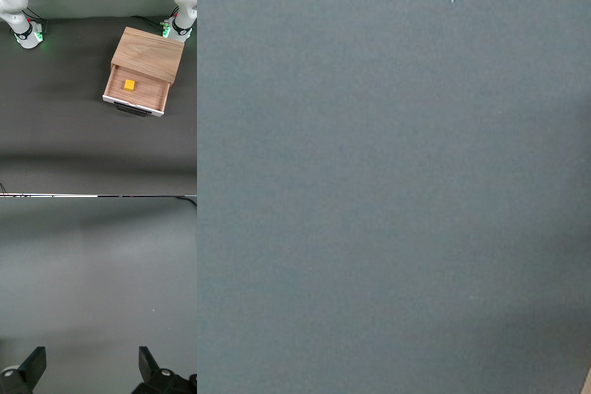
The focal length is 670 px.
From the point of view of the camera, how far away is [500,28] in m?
0.54

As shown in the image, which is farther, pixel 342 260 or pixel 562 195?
pixel 342 260

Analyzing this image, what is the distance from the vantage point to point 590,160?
550 millimetres

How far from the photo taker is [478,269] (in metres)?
0.58

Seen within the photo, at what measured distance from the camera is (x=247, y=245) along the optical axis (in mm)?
614

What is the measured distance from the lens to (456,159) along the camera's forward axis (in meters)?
0.57

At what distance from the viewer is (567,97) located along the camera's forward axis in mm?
543

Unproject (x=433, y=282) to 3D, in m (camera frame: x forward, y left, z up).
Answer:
(0.594, -0.036, -0.077)

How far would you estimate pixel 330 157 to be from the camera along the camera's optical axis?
585mm

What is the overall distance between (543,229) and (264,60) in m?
0.27

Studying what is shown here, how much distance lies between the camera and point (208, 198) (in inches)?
24.03

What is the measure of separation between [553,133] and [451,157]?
0.09 metres

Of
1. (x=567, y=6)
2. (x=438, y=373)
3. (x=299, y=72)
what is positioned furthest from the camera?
(x=438, y=373)

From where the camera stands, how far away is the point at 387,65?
0.56 m

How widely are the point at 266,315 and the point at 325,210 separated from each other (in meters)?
0.12

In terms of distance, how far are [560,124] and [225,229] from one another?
0.31 m

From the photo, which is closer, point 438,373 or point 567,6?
point 567,6

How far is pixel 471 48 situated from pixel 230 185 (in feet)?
0.78

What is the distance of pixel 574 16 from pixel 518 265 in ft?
0.70

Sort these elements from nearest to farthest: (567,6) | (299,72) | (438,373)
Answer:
(567,6) < (299,72) < (438,373)

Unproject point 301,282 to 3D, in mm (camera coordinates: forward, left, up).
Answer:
(614, 82, -78)

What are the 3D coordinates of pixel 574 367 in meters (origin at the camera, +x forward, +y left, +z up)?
(0.590, -0.166, -0.157)
